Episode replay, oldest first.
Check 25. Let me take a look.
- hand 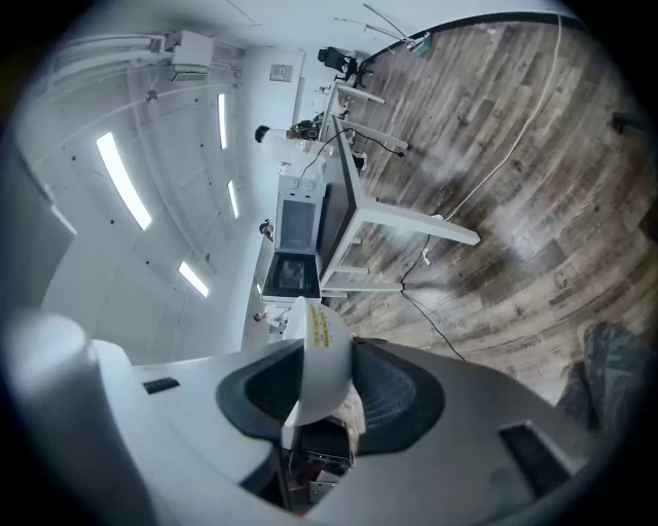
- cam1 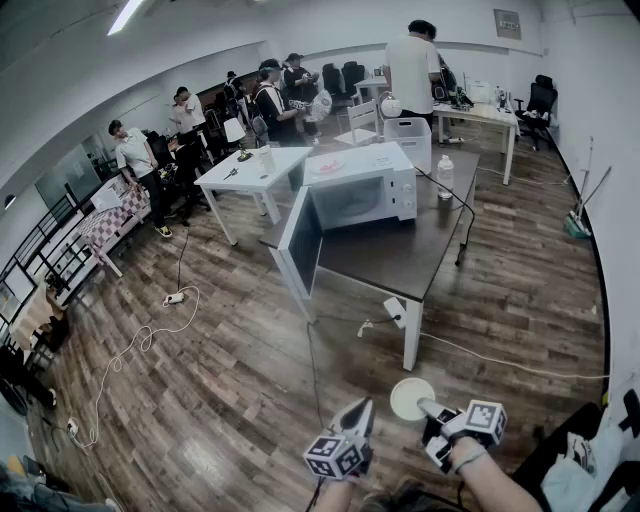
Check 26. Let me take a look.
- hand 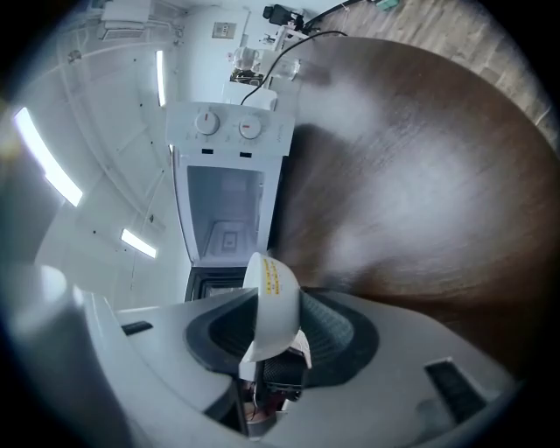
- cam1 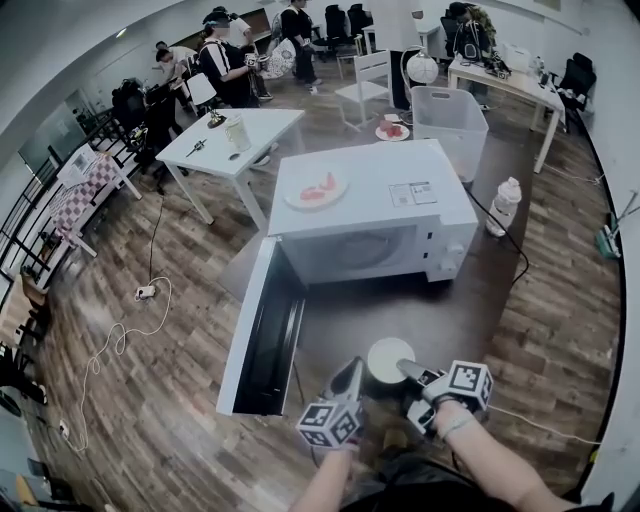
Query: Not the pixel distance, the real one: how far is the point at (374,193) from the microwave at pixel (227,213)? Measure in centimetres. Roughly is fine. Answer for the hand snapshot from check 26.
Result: Best guess: 58 cm.
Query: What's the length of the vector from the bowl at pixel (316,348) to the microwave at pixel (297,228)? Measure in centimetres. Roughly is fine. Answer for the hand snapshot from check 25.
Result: Best guess: 80 cm.
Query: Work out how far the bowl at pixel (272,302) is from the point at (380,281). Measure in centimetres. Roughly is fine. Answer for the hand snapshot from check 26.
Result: ~9 cm
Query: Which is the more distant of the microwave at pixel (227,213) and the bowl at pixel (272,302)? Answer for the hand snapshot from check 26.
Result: The microwave is more distant.
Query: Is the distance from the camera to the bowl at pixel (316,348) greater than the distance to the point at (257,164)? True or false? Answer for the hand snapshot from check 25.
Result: False
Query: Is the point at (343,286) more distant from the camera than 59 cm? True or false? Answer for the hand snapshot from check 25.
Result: True
